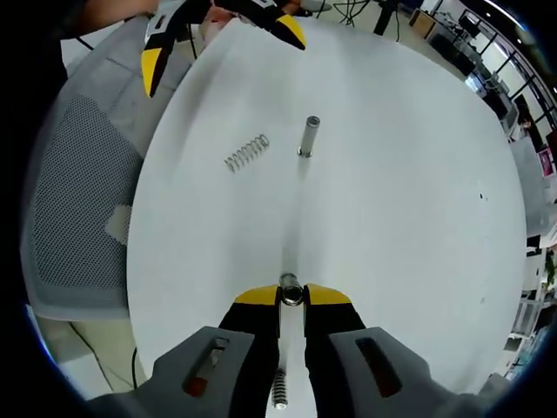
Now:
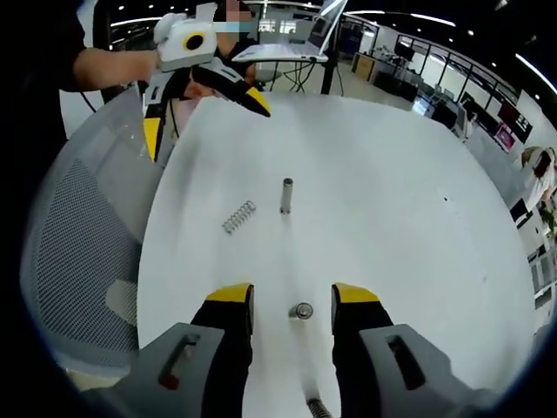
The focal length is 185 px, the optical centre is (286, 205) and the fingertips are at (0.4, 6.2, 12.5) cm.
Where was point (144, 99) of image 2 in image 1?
[148, 29]
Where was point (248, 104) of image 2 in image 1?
[279, 33]
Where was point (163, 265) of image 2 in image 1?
[157, 200]
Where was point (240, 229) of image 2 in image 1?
[246, 167]
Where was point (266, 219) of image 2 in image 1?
[280, 159]
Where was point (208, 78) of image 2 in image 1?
[233, 3]
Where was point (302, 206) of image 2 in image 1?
[326, 152]
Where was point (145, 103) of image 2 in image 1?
[148, 33]
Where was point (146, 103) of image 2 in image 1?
[149, 33]
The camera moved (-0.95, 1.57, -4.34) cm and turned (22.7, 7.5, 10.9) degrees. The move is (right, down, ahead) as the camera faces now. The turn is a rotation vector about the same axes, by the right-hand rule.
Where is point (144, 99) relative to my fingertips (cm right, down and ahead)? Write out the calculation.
Match in image 1: (148, 29)
Lens distortion: too large to triangulate
Depth ≈ 14.3 cm
Right of the camera ≈ -16.8 cm
Down from the camera ≈ -12.6 cm
From the fingertips = (right, down, depth) − fingertips = (-16.8, -12.6, 14.3) − (0.4, 6.2, 12.5) = (-17.2, -18.8, 1.8) cm
Between the fingers? no
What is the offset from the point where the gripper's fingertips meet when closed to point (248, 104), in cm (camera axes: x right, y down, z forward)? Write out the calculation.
Match in image 1: (279, 33)
Lens distortion: too large to triangulate
Depth ≈ 21.5 cm
Right of the camera ≈ -5.0 cm
Down from the camera ≈ -13.3 cm
From the fingertips = (right, down, depth) − fingertips = (-5.0, -13.3, 21.5) − (0.4, 6.2, 12.5) = (-5.4, -19.5, 9.0) cm
Between the fingers? no
